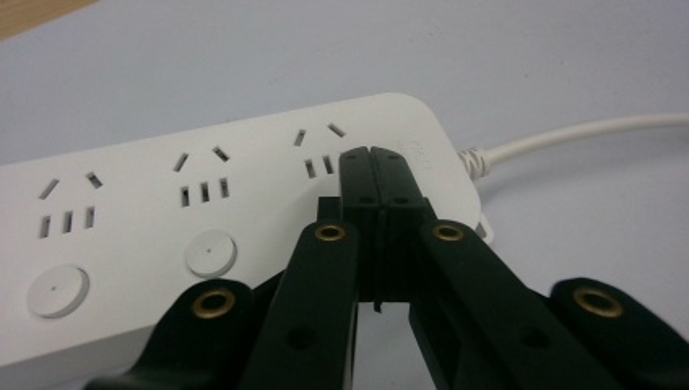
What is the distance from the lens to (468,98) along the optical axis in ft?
0.62

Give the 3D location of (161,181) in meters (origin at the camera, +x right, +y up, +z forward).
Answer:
(-0.062, 0.005, 0.119)

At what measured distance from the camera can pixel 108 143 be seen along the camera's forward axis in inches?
6.53

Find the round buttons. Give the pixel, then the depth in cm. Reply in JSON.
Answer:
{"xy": [212, 252], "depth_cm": 10.6}

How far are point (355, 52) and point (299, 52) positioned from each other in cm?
3.2

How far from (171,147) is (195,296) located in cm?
8.2

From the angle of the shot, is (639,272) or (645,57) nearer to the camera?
(639,272)

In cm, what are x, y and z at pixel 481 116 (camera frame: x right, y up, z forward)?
(7.1, 4.1, 18.3)

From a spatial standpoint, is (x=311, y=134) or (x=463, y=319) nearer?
(x=463, y=319)

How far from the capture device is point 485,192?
160mm

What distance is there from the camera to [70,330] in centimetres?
9.5

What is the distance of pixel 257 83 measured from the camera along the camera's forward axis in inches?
7.46

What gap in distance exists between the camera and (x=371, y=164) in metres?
0.10

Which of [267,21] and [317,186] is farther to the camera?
[267,21]

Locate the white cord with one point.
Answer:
[569,135]

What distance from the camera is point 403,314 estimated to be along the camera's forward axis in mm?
129

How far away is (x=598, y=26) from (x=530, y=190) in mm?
146

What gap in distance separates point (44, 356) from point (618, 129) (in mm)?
223

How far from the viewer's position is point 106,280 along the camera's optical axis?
102 millimetres
